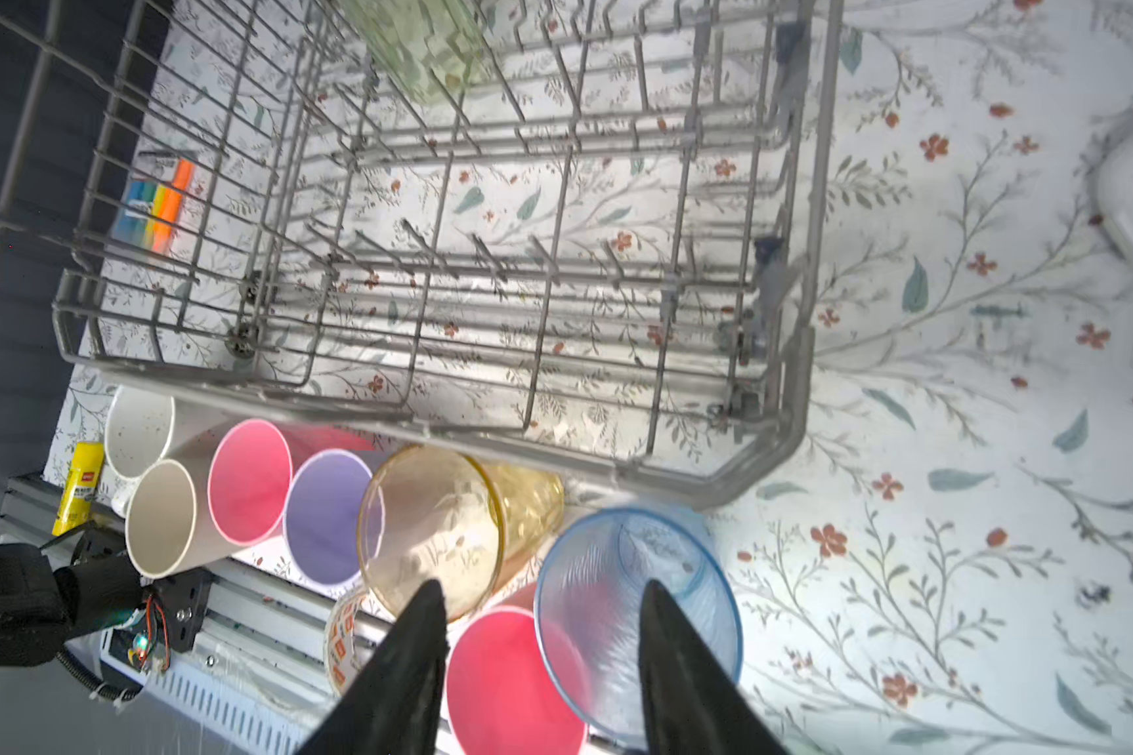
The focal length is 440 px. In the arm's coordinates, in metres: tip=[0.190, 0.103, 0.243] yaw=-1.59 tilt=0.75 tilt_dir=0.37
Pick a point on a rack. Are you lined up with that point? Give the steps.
Rack: at (572, 330)
Where the gripper would land if lowered straight down: (651, 498)
Offset right in the image ≈ -0.055 m
Offset up in the image ≈ 0.120 m
Image right, in the arm's axes = (cos(yaw), sin(yaw)) = (cos(-1.59), sin(-1.59)) = (-0.019, -1.000)
Image up, in the arm's axes = (-sin(yaw), cos(yaw)) = (1.000, -0.019)
Move = offset right × image right + offset up × image up = -0.055 × (-0.019, -1.000) + 0.120 × (1.000, -0.019) = (0.121, 0.053) m
New position = tip + move = (0.190, 0.103) + (0.121, 0.053) = (0.311, 0.156) m
Length of the move = √(0.121² + 0.053²) = 0.132 m
Lined up (within 0.02 m)? 0.132 ≥ 0.02, so no
